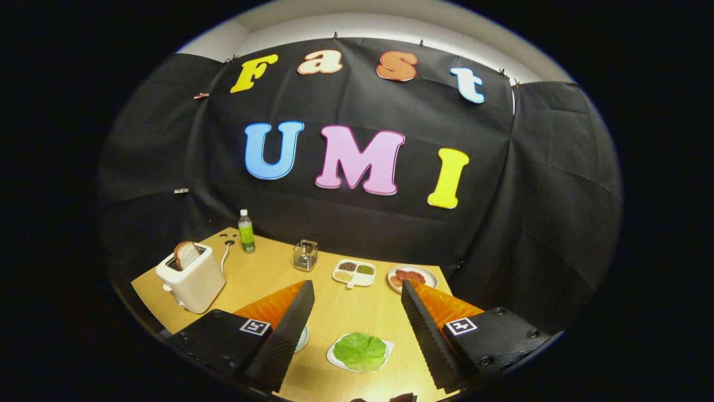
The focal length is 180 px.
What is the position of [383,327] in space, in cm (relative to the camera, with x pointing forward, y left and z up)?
(40.6, -5.7, -38.2)

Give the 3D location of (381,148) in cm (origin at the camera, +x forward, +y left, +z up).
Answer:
(72.0, -7.8, 28.3)

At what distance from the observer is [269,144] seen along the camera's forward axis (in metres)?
0.724

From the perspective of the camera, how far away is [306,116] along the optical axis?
0.688m

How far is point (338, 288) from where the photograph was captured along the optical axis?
57.0cm

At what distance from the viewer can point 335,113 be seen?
684 millimetres

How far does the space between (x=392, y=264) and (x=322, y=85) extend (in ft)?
3.240

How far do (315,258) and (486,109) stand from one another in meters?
1.157

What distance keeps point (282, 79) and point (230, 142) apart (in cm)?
46.5

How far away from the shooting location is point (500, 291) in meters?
0.653

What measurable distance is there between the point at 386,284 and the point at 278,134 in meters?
0.855

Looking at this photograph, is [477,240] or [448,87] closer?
[448,87]

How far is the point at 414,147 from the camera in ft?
2.355

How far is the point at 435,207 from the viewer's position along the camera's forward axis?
0.786 metres

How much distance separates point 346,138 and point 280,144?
30.2 cm

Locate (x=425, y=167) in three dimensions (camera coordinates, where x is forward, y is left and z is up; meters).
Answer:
(0.739, -0.268, 0.203)

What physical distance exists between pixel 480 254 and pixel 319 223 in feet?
2.771

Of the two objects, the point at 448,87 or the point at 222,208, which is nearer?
the point at 448,87

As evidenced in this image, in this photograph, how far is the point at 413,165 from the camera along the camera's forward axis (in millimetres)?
739

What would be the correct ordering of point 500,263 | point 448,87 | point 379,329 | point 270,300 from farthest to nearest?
1. point 500,263
2. point 448,87
3. point 379,329
4. point 270,300

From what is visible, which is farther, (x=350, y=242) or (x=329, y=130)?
(x=350, y=242)

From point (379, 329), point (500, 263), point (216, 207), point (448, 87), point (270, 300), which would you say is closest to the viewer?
point (270, 300)

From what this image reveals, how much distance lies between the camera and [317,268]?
2.212ft
